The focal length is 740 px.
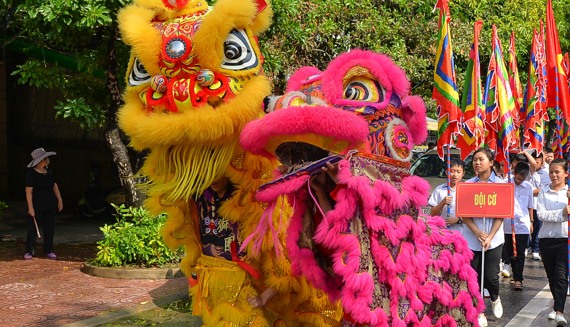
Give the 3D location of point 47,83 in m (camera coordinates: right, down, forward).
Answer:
(-3.22, -1.09, 10.59)

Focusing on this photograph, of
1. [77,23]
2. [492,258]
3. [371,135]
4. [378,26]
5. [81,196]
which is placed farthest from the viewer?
[81,196]

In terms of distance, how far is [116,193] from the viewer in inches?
693

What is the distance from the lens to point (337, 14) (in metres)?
12.3

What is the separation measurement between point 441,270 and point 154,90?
6.46ft

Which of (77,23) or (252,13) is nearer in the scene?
(252,13)

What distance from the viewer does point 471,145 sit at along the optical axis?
428 inches

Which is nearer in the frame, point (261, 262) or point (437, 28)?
point (261, 262)

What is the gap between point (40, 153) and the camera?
11884 millimetres

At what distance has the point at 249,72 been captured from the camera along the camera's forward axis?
443cm

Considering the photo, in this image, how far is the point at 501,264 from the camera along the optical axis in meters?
9.55

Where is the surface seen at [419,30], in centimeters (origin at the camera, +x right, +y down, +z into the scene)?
(236, -232, 1285)

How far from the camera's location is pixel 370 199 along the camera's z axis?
3744mm

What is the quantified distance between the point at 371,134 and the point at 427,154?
28.5 ft

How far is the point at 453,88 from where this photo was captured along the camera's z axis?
9291 millimetres

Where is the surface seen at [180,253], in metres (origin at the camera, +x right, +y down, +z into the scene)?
(-1.40, 1.23, 10.18)

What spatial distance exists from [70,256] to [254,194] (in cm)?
825

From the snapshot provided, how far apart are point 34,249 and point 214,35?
9.02m

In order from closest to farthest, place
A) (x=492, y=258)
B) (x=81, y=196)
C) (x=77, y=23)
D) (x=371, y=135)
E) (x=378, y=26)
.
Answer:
(x=371, y=135) < (x=492, y=258) < (x=77, y=23) < (x=378, y=26) < (x=81, y=196)

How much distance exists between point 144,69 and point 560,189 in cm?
467

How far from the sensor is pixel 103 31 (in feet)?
33.9

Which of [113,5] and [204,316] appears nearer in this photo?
[204,316]

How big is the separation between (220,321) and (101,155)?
54.1 ft
